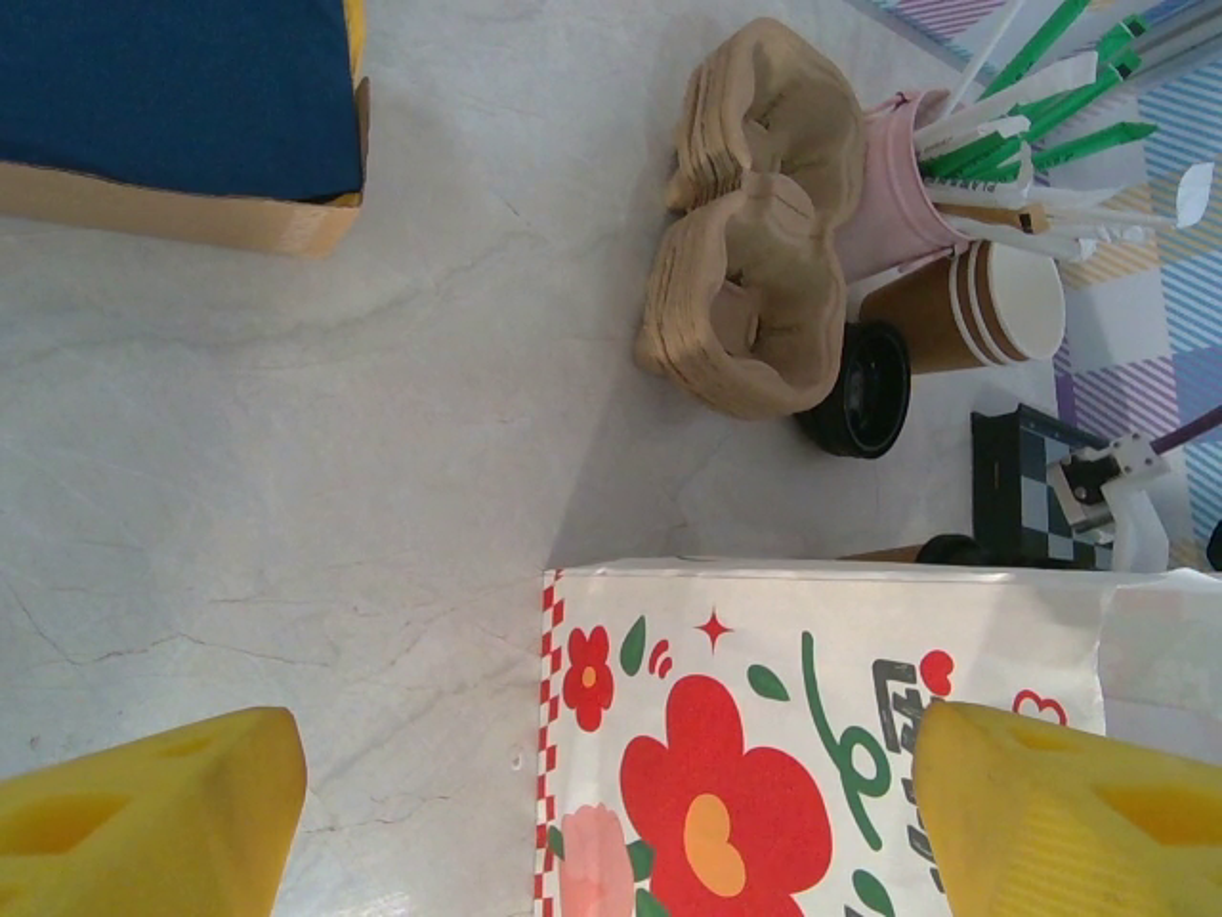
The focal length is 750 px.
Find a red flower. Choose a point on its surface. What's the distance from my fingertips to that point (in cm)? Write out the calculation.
Where the fingertips would meet: at (606, 744), depth ≈ 9.3 cm
Red flower: at (587, 682), depth ≈ 33.8 cm
Ahead = object depth - fingertip depth = 33.8 - 9.3 = 24.5 cm
Right of the fingertips ≈ -0.7 cm
Down from the fingertips ≈ 6.5 cm
Distance = √(ahead² + right² + down²) = √(24.5² + (-0.7)² + 6.5²) = 25.4 cm
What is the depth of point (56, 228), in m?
0.28
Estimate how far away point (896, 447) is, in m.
0.57
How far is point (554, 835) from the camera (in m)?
0.35
